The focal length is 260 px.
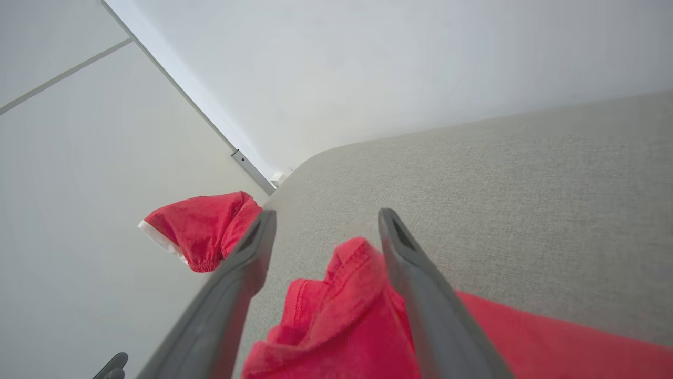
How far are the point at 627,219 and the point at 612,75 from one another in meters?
0.311

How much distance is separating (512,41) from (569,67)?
0.085m

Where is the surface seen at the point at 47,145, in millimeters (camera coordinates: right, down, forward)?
(-767, -112, 651)

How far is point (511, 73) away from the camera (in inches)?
15.70

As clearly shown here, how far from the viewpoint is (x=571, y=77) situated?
0.357m

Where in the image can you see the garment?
[341, 316]

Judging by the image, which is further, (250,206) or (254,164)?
(254,164)

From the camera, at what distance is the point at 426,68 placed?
458 millimetres

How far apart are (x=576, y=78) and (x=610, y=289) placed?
36.5cm

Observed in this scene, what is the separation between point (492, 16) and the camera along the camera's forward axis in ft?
1.180

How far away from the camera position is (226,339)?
2.54 inches

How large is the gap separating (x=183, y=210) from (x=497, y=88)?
1.829 feet

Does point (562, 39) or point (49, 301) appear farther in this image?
point (49, 301)

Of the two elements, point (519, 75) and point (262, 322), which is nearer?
point (262, 322)

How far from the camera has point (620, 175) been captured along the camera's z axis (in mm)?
171

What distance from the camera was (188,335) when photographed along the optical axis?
0.060 metres

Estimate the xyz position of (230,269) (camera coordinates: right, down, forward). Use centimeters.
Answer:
(-3.2, 2.5, 7.8)

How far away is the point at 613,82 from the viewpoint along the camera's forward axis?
0.329m
